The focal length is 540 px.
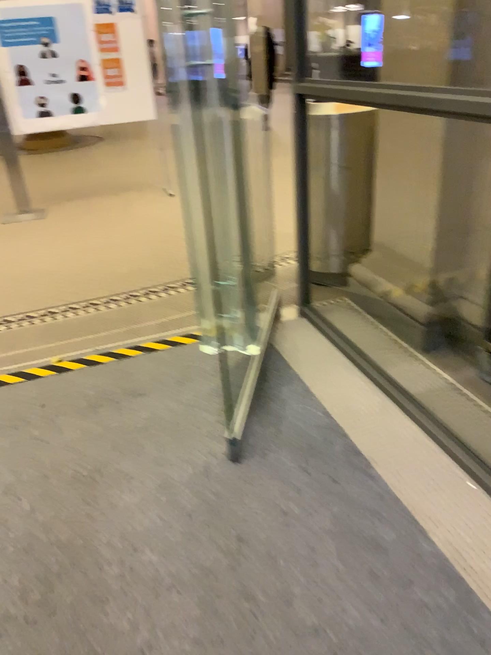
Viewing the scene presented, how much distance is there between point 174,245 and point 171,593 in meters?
3.02

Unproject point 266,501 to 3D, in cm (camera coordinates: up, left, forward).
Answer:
(-59, -7, 176)

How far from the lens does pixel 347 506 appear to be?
171cm

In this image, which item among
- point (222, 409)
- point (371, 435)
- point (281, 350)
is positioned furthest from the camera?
point (281, 350)

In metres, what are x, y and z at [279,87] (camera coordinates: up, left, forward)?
(1.13, -0.17, 2.63)

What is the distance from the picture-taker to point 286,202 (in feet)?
9.94

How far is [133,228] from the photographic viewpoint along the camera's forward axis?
4.71 metres

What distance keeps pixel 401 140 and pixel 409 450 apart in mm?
1404

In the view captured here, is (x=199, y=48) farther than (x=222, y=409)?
No

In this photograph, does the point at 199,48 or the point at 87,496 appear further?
the point at 87,496

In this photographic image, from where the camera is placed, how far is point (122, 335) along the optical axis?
2912 millimetres

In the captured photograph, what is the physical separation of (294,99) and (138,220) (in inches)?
106

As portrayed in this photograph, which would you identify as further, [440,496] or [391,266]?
[391,266]

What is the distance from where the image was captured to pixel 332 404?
7.24 ft

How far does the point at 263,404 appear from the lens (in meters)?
2.23

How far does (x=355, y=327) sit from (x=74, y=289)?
6.12ft

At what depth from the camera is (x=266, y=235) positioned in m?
3.13

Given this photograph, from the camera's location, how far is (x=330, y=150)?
2.97m

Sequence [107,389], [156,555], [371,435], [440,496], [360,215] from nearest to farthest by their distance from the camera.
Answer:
[156,555], [440,496], [371,435], [107,389], [360,215]

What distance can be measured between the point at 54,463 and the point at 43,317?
1366 mm

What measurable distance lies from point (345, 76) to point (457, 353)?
1360mm

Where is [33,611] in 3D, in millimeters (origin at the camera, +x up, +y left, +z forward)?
(-792, 575, 1474)

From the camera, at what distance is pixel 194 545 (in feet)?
5.33
